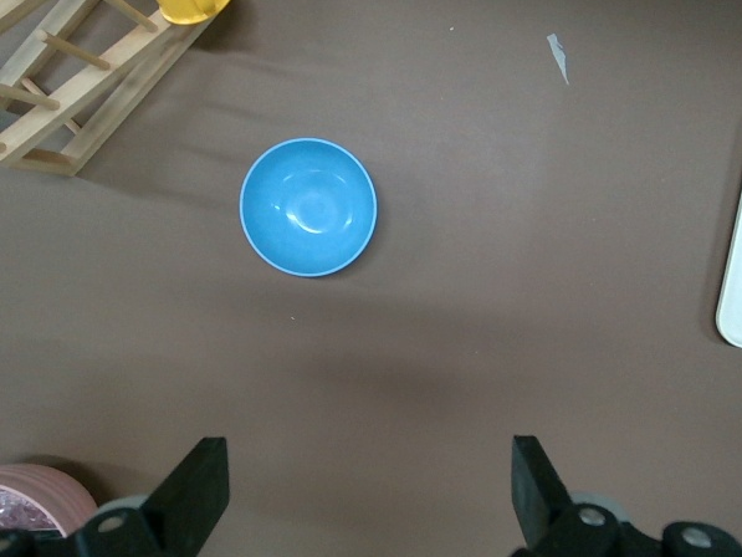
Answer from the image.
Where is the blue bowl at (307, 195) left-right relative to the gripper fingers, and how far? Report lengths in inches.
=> 3.5 inches to the left
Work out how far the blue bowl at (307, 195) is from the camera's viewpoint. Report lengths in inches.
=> 20.1 inches
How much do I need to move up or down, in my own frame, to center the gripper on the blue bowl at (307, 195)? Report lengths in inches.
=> 4.1 inches up
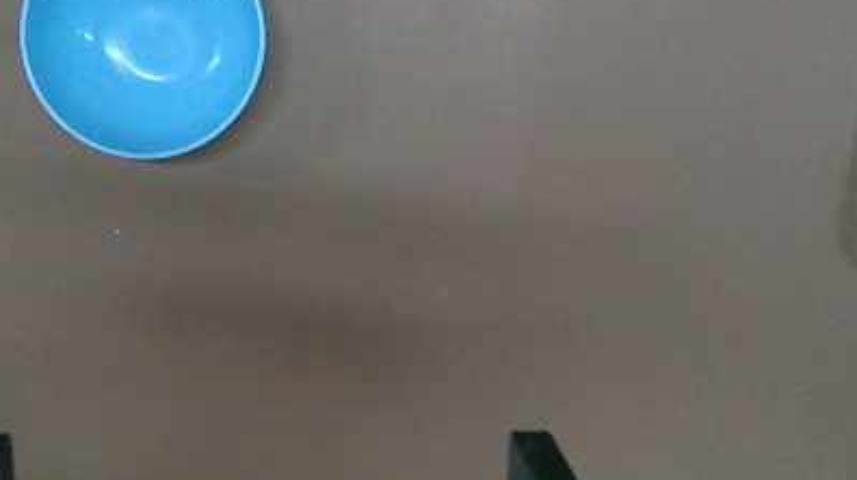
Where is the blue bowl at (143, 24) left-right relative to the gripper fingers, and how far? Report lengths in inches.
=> 3.7 inches to the left
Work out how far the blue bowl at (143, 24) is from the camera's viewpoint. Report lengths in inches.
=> 19.6 inches
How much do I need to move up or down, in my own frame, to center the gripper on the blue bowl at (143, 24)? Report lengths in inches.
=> 3.8 inches up
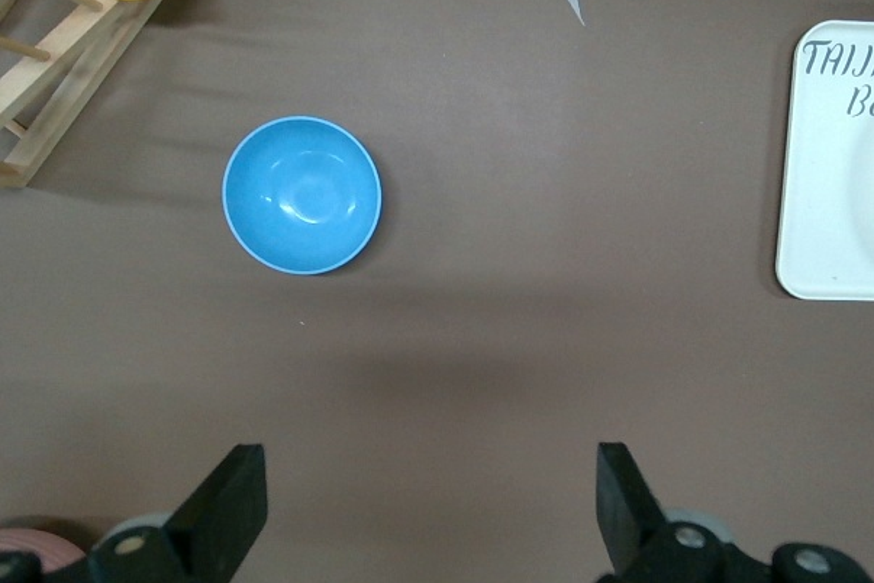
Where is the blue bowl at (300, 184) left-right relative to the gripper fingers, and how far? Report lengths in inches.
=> 5.7 inches to the left
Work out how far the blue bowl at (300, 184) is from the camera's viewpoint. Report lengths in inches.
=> 20.3 inches
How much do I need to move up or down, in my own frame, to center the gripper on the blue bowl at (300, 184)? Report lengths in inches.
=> 3.3 inches up
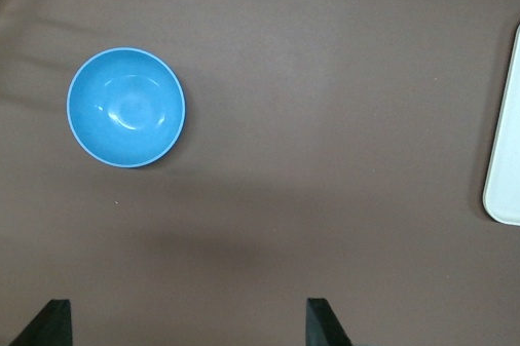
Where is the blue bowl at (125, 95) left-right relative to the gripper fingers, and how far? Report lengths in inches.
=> 3.9 inches to the left
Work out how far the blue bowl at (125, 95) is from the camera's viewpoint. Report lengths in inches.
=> 19.2 inches
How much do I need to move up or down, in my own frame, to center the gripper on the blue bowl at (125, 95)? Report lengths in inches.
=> 4.2 inches up
